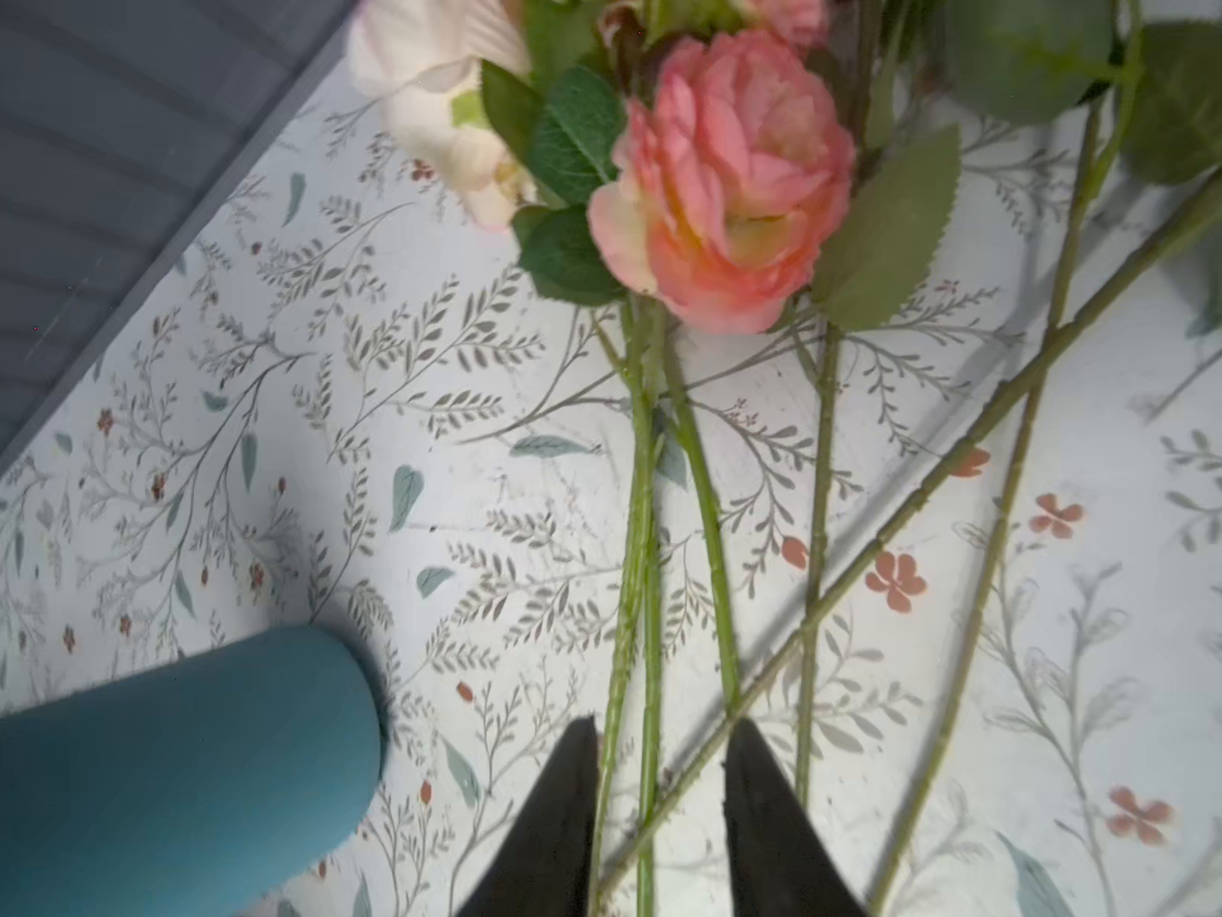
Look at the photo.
(1) How much jaw opening does the peach rose at (722, 207) require?
(A) 1.3 cm
(B) 2.8 cm
(C) 0.6 cm
(D) 5.7 cm
Solution: D
(2) What distance separates the teal opaque vase at (144, 800) from the camera?
(A) 16.5 cm
(B) 6.8 cm
(C) 10.6 cm
Solution: A
